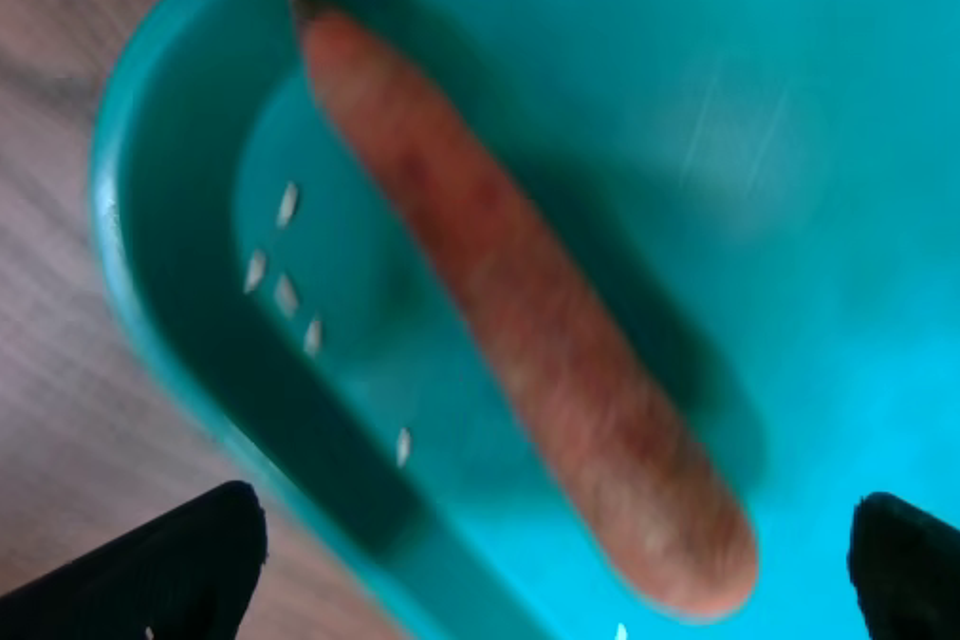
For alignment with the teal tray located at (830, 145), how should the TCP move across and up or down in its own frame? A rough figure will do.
5 cm to the right; 5 cm up
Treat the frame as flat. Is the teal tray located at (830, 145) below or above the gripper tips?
above
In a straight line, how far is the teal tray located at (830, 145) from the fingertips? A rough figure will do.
~8 cm
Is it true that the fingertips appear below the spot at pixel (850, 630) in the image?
no
